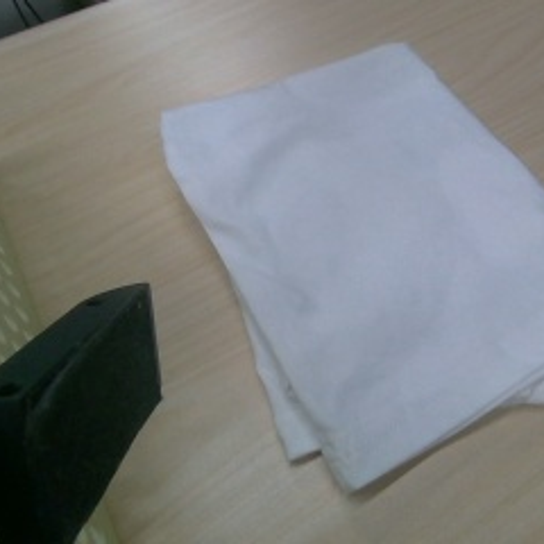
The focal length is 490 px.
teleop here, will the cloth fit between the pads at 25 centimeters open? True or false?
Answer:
True.
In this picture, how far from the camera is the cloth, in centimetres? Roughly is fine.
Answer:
24 centimeters.
